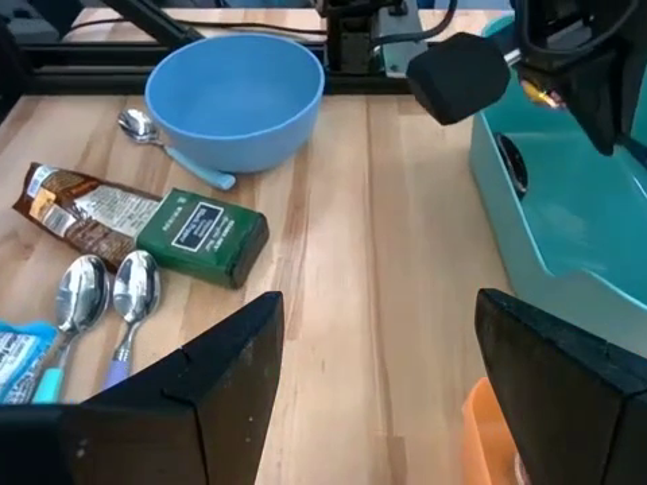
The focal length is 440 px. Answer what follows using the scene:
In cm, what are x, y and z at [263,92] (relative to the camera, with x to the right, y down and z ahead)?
(-5.8, -14.7, 43.3)

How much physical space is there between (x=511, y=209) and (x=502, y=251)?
0.171ft

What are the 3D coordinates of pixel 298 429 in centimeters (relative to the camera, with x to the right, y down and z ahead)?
(-1.5, 11.7, 27.7)

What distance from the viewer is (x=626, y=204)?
37.0 centimetres

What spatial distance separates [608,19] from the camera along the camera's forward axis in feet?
0.66

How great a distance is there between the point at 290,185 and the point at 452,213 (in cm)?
14.5

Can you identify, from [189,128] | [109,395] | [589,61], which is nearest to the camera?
[109,395]

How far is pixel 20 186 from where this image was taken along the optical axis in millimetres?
409

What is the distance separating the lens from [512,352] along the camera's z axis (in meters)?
0.09

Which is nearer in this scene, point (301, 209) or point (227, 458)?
point (227, 458)

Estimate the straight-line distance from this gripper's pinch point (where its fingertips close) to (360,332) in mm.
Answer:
211

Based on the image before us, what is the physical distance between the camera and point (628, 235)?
35.1cm

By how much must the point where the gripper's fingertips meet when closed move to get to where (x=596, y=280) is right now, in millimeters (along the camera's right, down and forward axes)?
(113, 0, 92)

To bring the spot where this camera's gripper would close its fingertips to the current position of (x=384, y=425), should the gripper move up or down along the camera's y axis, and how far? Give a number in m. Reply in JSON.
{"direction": "down", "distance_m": 0.098}

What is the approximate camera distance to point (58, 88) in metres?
0.48

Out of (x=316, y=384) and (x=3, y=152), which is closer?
(x=316, y=384)

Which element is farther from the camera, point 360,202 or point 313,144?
point 313,144

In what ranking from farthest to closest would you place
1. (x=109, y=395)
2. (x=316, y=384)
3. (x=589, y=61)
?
(x=316, y=384) → (x=589, y=61) → (x=109, y=395)

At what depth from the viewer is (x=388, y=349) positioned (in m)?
0.30

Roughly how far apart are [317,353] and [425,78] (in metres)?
0.19

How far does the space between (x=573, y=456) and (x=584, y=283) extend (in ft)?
0.56

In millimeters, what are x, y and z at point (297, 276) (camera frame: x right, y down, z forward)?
(-20, 26, 342)

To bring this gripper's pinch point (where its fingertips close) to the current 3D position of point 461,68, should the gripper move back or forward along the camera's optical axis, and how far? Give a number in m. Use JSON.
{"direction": "forward", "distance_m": 0.097}

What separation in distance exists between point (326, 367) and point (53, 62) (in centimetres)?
46.7

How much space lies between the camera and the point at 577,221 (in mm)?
361

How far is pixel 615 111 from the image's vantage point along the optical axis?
235mm

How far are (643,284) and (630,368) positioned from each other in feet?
1.08
